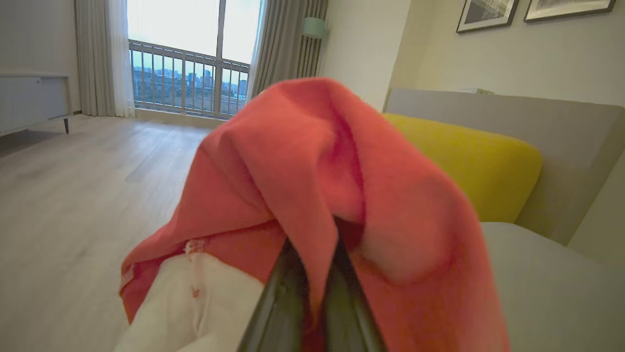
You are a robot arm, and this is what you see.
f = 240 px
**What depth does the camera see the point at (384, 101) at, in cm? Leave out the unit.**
228.3

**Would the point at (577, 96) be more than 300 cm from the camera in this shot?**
no

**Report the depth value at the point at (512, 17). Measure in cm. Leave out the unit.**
154.7

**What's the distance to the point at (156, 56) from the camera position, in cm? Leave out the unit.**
328.8

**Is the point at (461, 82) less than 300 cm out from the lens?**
yes

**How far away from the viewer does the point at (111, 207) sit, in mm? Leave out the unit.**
1194

